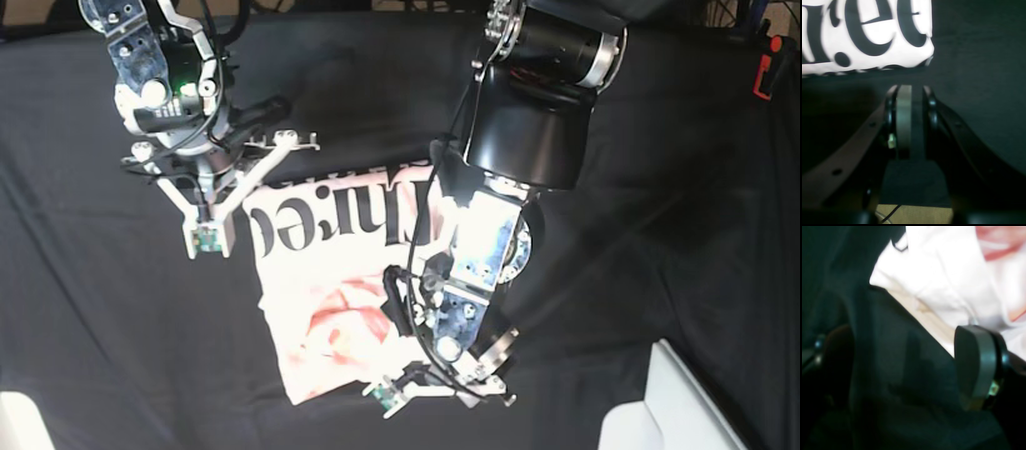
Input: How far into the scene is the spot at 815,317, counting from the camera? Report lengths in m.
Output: 0.251 meters
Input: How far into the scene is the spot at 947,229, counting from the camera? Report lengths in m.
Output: 0.154 meters
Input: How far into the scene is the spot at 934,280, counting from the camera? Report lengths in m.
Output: 0.171 meters
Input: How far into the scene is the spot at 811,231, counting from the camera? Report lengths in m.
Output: 0.213 meters
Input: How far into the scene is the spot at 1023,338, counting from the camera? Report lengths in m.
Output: 0.155 meters
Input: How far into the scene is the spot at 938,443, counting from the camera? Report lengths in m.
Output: 0.234 meters
